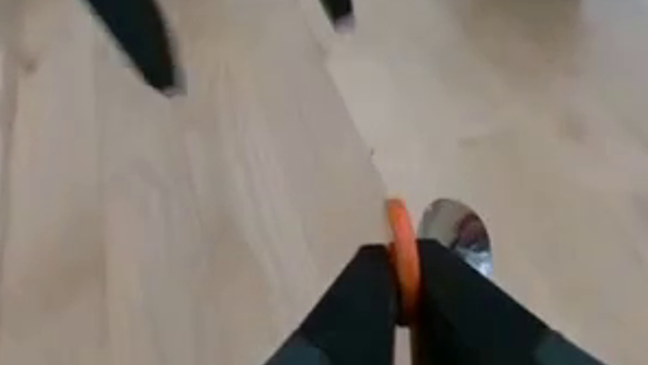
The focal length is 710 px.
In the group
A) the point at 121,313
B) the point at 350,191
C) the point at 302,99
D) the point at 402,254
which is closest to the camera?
the point at 402,254

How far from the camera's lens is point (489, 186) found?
35.2cm

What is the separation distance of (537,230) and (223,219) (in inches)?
5.82

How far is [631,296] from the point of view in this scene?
0.995 feet

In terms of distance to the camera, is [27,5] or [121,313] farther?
[27,5]

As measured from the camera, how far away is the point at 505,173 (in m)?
0.358

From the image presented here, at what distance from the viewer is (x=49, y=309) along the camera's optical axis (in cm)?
30.7

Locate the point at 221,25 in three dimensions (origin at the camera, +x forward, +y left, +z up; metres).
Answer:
(0.468, 0.068, 0.105)

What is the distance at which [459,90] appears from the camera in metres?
0.409

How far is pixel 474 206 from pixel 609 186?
2.74 inches

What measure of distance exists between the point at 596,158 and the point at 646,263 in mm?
69

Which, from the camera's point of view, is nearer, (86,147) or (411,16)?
(86,147)

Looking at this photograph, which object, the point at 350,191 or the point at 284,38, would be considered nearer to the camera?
the point at 350,191

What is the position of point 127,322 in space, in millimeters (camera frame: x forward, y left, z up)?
(300, 83, -58)

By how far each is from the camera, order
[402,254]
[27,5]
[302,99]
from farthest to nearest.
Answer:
[27,5] → [302,99] → [402,254]

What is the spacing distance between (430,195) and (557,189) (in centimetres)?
6.2

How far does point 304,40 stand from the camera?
452 millimetres

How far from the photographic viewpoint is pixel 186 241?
333mm

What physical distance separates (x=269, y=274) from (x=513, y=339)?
249 millimetres

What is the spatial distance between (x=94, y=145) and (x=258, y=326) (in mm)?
153

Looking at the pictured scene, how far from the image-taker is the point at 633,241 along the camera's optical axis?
12.76 inches

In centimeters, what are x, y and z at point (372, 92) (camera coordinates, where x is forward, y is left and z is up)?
(41.0, -2.8, 5.2)

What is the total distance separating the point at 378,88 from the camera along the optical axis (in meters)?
0.413
